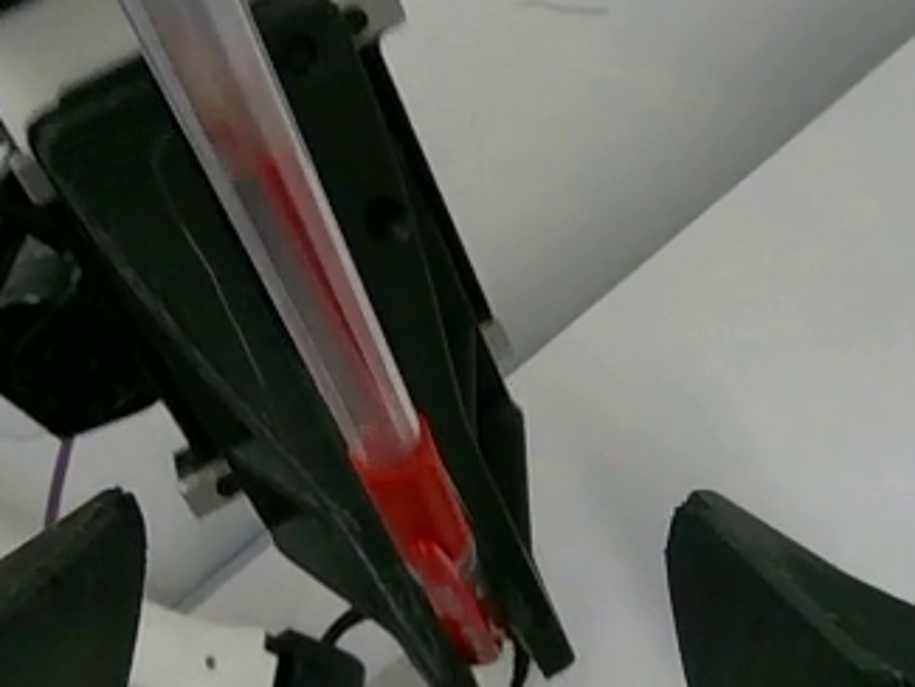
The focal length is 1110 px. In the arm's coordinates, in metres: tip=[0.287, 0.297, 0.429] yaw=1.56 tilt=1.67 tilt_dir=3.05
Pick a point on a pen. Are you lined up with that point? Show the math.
Pen: pixel (254, 201)
Going straight down, the gripper lands at: (408, 512)
Error right in the image ≈ 0.027 m (measured parallel to the ground, though from here the point appears left of the landing spot)
Error up in the image ≈ -0.013 m (measured parallel to the ground, though from here the point appears above the landing spot)
Image right, in the arm's axes = (cos(yaw), sin(yaw)) = (cos(1.56), sin(1.56)) = (0.011, 1.000)
Image up, in the arm's axes = (-sin(yaw), cos(yaw)) = (-1.000, 0.011)
Move = error right × image right + error up × image up = 0.027 × (0.011, 1.000) + (-0.013) × (-1.000, 0.011) = (0.013, 0.027) m
Target = tip + move = (0.287, 0.297) + (0.013, 0.027) = (0.300, 0.324) m
Length of the move = √(0.013² + 0.027²) = 0.030 m
Lined up (within 0.02 m)? 0.030 ≥ 0.02, so no
